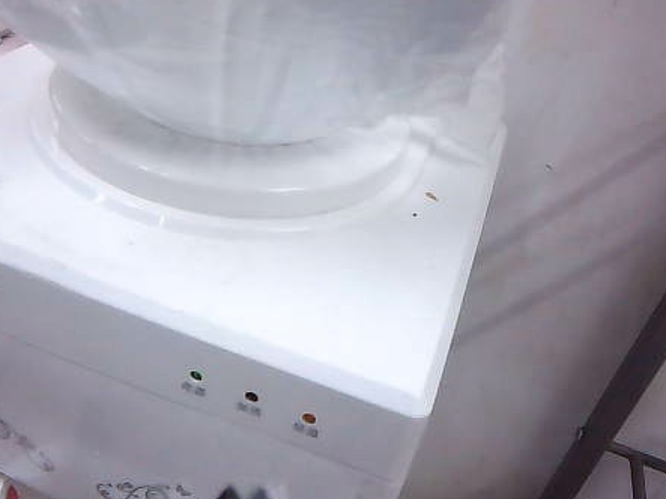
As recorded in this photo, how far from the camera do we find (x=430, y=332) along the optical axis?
10.86 inches

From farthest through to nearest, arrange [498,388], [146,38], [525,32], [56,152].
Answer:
1. [498,388]
2. [525,32]
3. [56,152]
4. [146,38]

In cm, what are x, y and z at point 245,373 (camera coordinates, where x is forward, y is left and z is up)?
(26.0, 3.3, -4.7)

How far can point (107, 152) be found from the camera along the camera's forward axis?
11.99 inches

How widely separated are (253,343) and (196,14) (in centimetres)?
12.0

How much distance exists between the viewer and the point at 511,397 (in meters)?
0.613

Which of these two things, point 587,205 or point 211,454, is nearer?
point 211,454

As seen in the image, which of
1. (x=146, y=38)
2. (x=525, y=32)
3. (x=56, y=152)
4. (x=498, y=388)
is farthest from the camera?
(x=498, y=388)

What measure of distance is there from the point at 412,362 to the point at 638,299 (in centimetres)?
32.1

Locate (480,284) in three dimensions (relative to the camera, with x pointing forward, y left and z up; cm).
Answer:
(55.8, -11.8, -2.8)

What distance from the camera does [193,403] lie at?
27.7 cm

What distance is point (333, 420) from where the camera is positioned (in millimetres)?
259

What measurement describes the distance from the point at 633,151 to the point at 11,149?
377 mm

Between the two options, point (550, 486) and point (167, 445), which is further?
point (550, 486)

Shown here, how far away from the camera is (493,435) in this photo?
0.647 meters

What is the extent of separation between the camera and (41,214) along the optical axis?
28.7 cm

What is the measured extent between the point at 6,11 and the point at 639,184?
39.6cm

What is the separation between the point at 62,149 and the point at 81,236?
62 mm

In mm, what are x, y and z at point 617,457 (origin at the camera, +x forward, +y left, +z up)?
(583, -233, -171)

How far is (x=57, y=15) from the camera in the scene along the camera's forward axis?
0.235 metres

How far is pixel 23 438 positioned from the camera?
33.0 cm

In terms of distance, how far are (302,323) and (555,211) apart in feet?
0.970

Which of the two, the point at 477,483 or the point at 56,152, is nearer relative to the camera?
the point at 56,152
